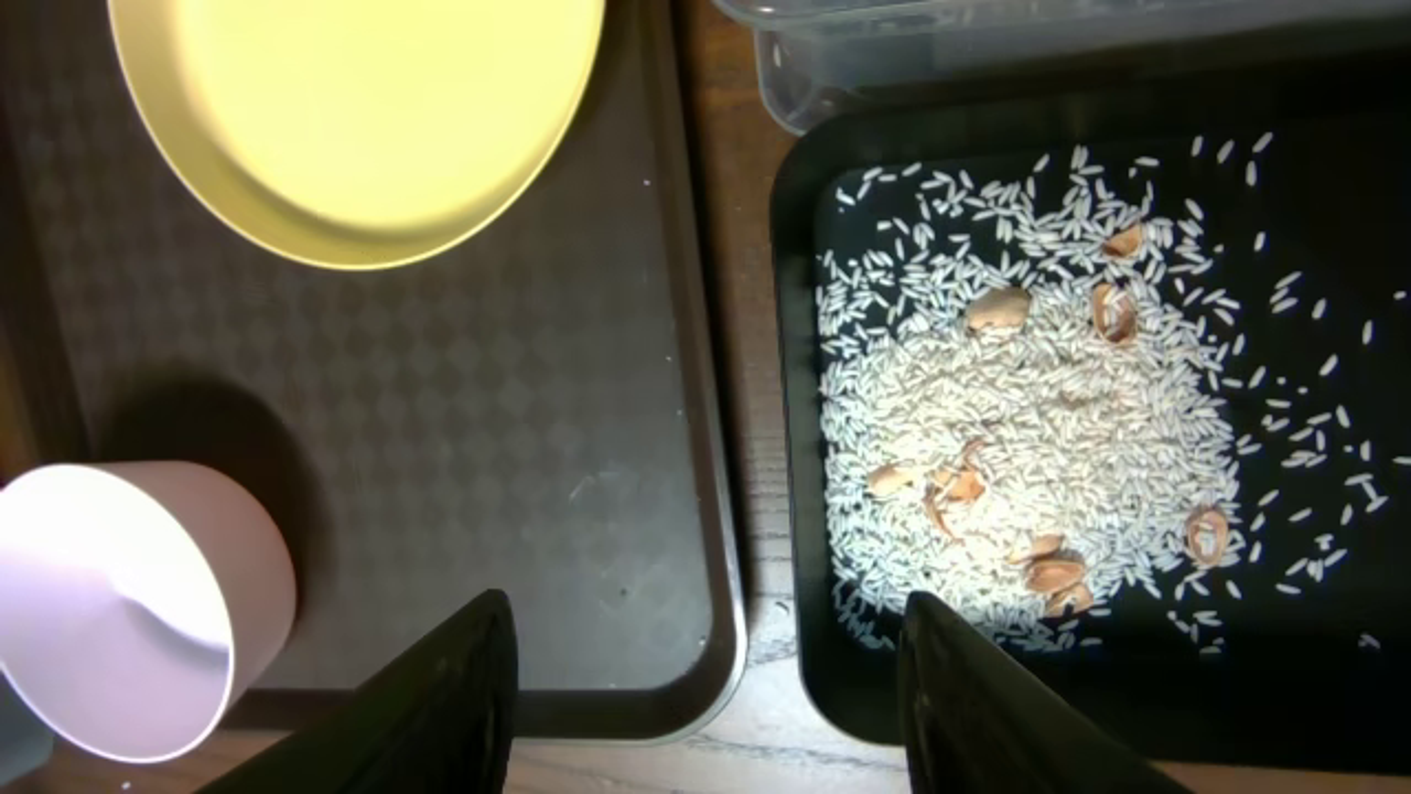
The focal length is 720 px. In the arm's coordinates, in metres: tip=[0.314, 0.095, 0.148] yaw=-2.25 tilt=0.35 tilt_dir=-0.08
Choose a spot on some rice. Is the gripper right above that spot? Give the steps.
Rice: at (1037, 420)
Where the gripper would land: (790, 436)
Offset right in the image ≈ 0.077 m
Offset up in the image ≈ 0.010 m
Image right, in the arm's axes = (cos(yaw), sin(yaw)) = (cos(-2.25), sin(-2.25)) = (-0.628, -0.778)
Image up, in the arm's axes = (-sin(yaw), cos(yaw)) = (0.778, -0.628)
Move = offset right * image right + offset up * image up = 0.077 * (-0.628, -0.778) + 0.010 * (0.778, -0.628) = (-0.041, -0.066) m
Goal = tip + move = (0.314, 0.095) + (-0.041, -0.066) = (0.273, 0.029) m
Distance to move = sqrt((-0.041)^2 + (-0.066)^2) = 0.078 m
Lined up (within 0.02 m)? 0.078 >= 0.02, so no
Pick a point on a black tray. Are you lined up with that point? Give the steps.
Black tray: at (1345, 660)
Where the gripper would land: (790, 436)
Offset right in the image ≈ 0.175 m
Offset up in the image ≈ -0.064 m
Image right, in the arm's axes = (cos(yaw), sin(yaw)) = (cos(-2.25), sin(-2.25)) = (-0.628, -0.778)
Image up, in the arm's axes = (-sin(yaw), cos(yaw)) = (0.778, -0.628)
Move = offset right * image right + offset up * image up = 0.175 * (-0.628, -0.778) + (-0.064) * (0.778, -0.628) = (-0.160, -0.096) m
Goal = tip + move = (0.314, 0.095) + (-0.160, -0.096) = (0.154, -0.001) m
Distance to move = sqrt((-0.160)^2 + (-0.096)^2) = 0.187 m
Lined up (within 0.02 m)? 0.187 >= 0.02, so no
